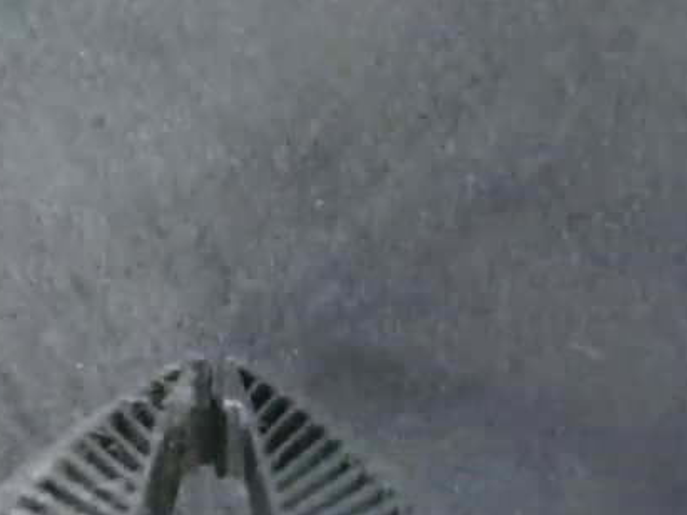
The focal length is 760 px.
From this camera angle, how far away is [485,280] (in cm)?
13.6

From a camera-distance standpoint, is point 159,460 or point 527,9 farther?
point 527,9

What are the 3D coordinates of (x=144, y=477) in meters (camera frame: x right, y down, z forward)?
(-0.026, 0.029, 0.096)

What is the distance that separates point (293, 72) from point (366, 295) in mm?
42

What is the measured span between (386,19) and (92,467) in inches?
3.57

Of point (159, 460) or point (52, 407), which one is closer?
point (159, 460)

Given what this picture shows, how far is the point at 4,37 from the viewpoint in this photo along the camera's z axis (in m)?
0.141

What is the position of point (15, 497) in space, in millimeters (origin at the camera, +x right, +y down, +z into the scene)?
(-40, 29, 89)

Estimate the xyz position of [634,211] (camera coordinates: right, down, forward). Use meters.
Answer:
(0.049, -0.008, 0.136)

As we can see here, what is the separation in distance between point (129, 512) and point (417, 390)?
6.1 centimetres

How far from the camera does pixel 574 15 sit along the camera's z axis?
0.137m

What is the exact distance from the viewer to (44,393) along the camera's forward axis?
0.138 metres

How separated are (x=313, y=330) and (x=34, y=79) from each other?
0.071m

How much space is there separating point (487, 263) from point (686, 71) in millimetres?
45

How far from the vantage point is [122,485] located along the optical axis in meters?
0.094

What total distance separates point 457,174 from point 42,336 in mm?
82

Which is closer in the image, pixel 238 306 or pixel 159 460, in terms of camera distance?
pixel 159 460

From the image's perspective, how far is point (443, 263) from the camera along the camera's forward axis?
0.448ft

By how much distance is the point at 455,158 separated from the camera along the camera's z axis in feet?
0.449

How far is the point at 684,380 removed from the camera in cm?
13.5

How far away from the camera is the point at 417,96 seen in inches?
5.41
